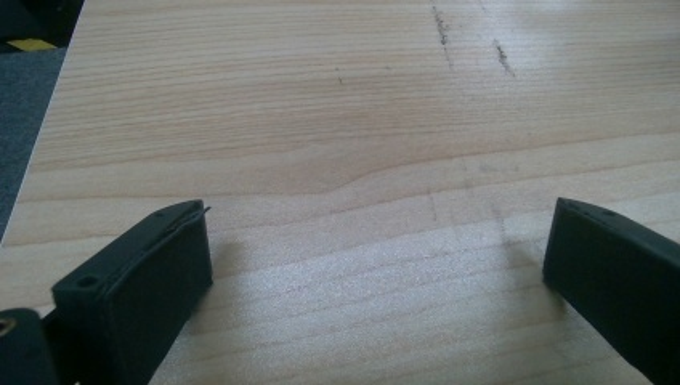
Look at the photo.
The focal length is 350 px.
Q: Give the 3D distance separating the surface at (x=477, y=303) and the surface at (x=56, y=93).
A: About 16.0 centimetres.
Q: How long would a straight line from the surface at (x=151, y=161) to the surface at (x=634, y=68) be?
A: About 17.8 centimetres.
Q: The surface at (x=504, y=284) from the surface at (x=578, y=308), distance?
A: About 2.0 centimetres.
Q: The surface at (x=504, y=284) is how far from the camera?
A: About 9.5 centimetres.
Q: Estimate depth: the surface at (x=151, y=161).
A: About 11.4 centimetres.
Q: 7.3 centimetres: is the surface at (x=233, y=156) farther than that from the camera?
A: Yes.
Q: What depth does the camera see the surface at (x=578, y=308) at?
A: About 7.7 centimetres.
